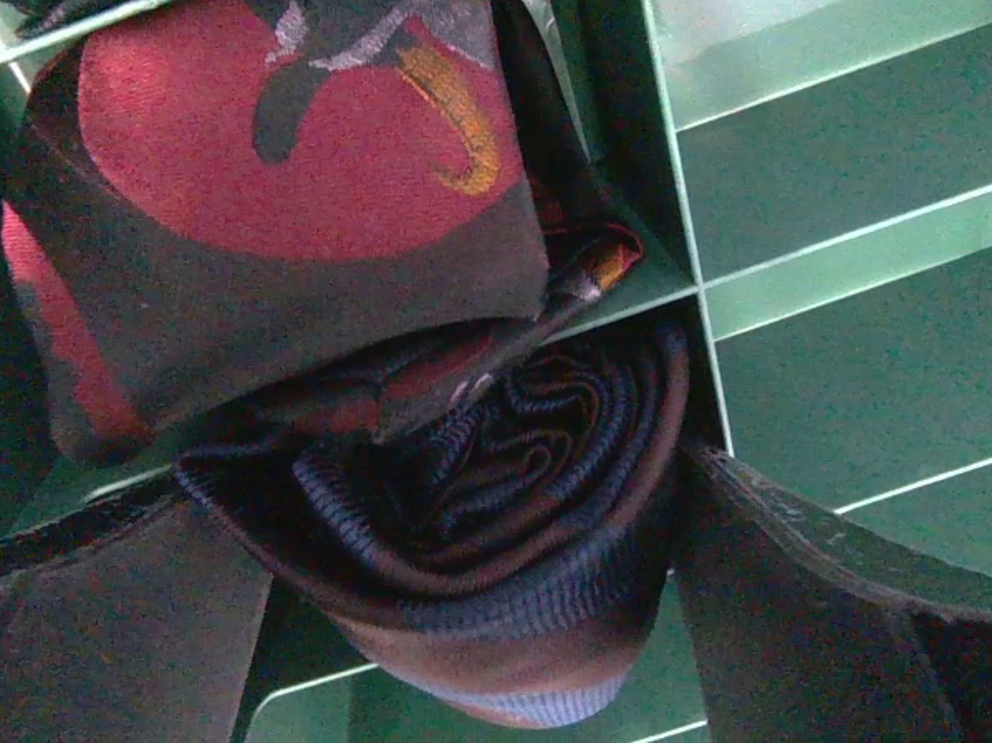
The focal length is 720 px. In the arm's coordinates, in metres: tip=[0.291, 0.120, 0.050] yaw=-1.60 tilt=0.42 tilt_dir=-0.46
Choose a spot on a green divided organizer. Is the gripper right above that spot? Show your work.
Green divided organizer: at (900, 123)
Where the gripper would land: (475, 434)
Gap right in the picture ~ 0.087 m
Gap up in the picture ~ 0.060 m
Picture right, in the arm's axes = (cos(yaw), sin(yaw)) = (cos(-1.60), sin(-1.60)) = (-0.029, -1.000)
Picture up, in the arm's axes = (-sin(yaw), cos(yaw)) = (1.000, -0.029)
Move = gap right * picture right + gap up * picture up = 0.087 * (-0.029, -1.000) + 0.060 * (1.000, -0.029) = (0.057, -0.089) m
Goal = tip + move = (0.291, 0.120) + (0.057, -0.089) = (0.348, 0.031) m
Length of the move = sqrt(0.057**2 + (-0.089)**2) = 0.106 m
Lined up (within 0.02 m)? 0.106 >= 0.02, so no
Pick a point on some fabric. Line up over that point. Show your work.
Fabric: at (469, 540)
Where the gripper would land: (475, 434)
Gap right in the picture ~ -0.007 m
Gap up in the picture ~ 0.015 m, ignoring height (the point only appears below the landing spot because of the viewpoint)
Picture right, in the arm's axes = (cos(yaw), sin(yaw)) = (cos(-1.60), sin(-1.60)) = (-0.029, -1.000)
Picture up, in the arm's axes = (-sin(yaw), cos(yaw)) = (1.000, -0.029)
Move = gap right * picture right + gap up * picture up = -0.007 * (-0.029, -1.000) + 0.015 * (1.000, -0.029) = (0.015, 0.007) m
Goal = tip + move = (0.291, 0.120) + (0.015, 0.007) = (0.306, 0.127) m
Length of the move = sqrt(0.015**2 + 0.007**2) = 0.017 m
Lined up before the move (within 0.02 m)? 0.017 < 0.02, so yes
